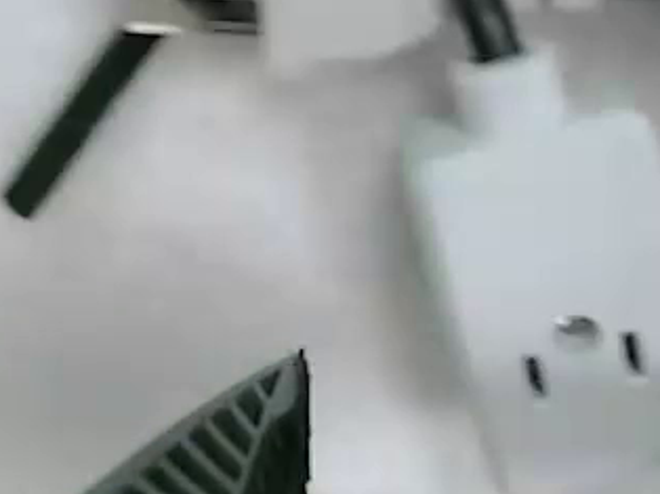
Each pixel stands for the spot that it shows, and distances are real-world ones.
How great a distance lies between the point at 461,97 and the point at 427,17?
0.01 m

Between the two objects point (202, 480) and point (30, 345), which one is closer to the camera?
point (202, 480)

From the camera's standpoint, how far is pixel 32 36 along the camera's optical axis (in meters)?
0.11

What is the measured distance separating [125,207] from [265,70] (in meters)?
0.03

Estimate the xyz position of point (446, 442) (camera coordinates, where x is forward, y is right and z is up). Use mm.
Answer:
(144, 17, -29)

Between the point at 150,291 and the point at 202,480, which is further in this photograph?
the point at 150,291

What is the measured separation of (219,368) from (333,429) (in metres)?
0.02

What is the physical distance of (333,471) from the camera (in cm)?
14.7

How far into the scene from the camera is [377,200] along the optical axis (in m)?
0.12

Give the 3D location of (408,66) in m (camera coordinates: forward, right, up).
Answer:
(0.111, 0.009, 0.021)

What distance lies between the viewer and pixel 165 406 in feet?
0.46

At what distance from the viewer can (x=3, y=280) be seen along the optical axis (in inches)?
5.01

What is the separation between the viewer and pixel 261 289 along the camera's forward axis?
0.422 feet

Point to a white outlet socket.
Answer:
[568, 278]

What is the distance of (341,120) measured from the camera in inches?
4.54

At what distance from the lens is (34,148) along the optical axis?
0.382 ft
